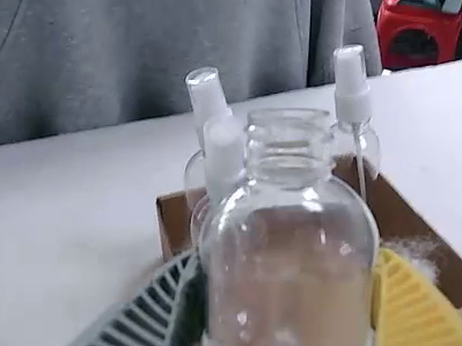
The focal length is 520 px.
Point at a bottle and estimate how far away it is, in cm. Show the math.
Location: (290, 243)
Edges: (204, 270), (369, 270)
Span in the image = 369 - 204 = 165 px
True span ≈ 3.6 cm
Depth = focal length * true span / span in the image = 520 * 3.6 / 165 = 11.3 cm
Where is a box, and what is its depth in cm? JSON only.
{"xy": [397, 220], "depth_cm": 36.2}
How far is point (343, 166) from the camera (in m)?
0.35
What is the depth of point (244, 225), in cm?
11.2
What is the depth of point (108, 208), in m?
0.42
